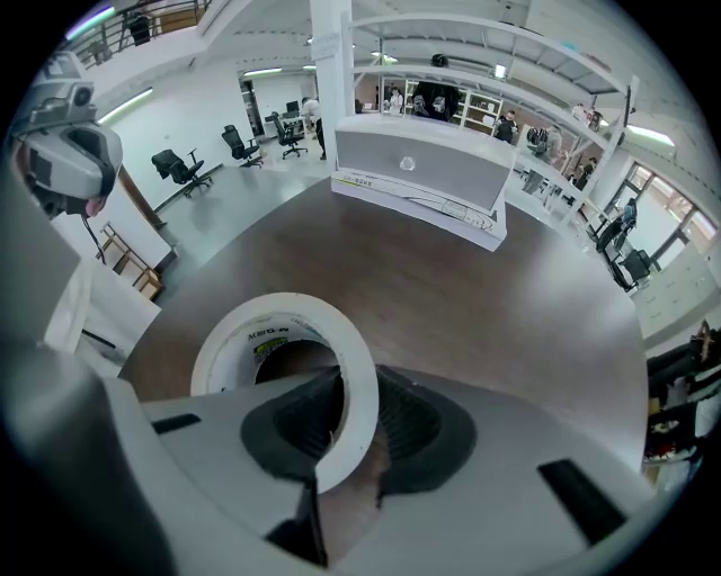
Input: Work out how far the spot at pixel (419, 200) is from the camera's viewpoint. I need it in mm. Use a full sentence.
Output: The spot at pixel (419, 200) lies at roughly 199 millimetres from the camera.
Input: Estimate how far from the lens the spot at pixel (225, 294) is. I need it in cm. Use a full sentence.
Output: Relative to the camera, the spot at pixel (225, 294) sits at a depth of 16.1 centimetres.
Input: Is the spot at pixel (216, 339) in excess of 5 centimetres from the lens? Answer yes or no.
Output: Yes
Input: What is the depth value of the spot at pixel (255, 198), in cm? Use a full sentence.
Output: Along the camera's viewing axis, the spot at pixel (255, 198) is 193.6 centimetres out.
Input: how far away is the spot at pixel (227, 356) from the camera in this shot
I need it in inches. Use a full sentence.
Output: Looking through the camera, the spot at pixel (227, 356) is about 3.9 inches away.
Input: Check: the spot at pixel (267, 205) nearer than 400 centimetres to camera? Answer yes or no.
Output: Yes
